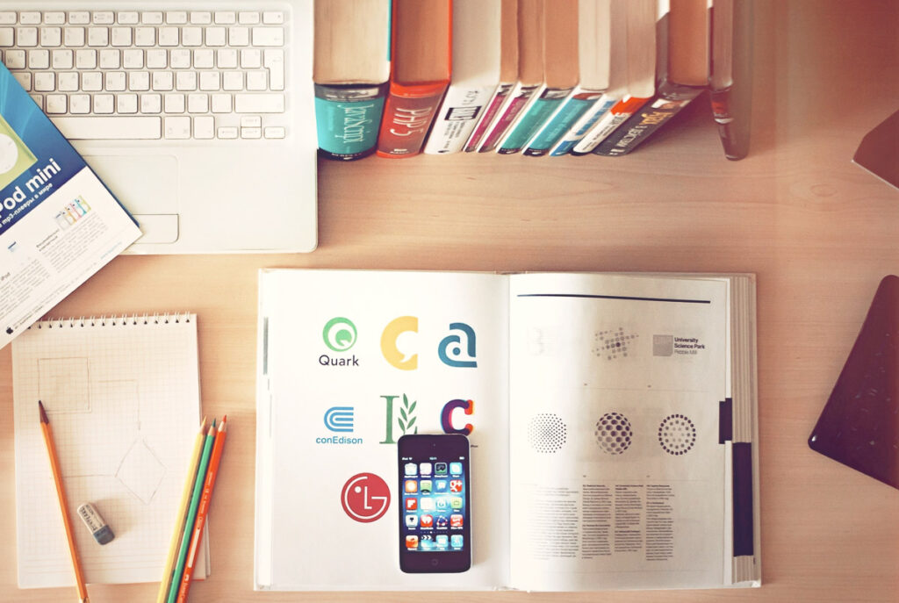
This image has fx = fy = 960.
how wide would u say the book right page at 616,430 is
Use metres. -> It's about 0.168 metres across.
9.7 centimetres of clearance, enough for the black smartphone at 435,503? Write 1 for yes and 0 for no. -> 1
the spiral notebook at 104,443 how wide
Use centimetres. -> It's about 14.3 centimetres across.
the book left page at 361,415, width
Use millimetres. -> My estimate is 209 millimetres.
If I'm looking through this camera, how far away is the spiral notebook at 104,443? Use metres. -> The depth is 0.788 metres.
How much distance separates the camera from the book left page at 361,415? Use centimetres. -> Its depth is about 79.4 centimetres.
